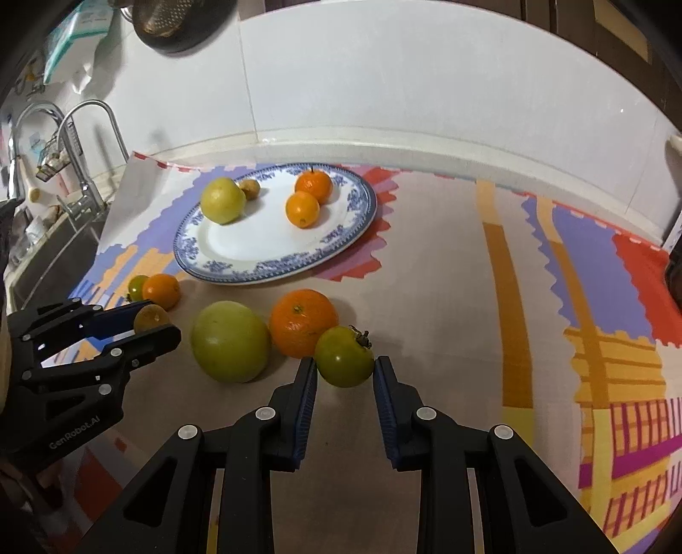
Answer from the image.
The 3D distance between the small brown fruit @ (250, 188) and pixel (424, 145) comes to 21.6 cm.
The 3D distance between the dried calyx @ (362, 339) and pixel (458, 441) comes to 6.3 cm.
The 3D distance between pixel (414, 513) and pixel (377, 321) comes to 12.5 cm.
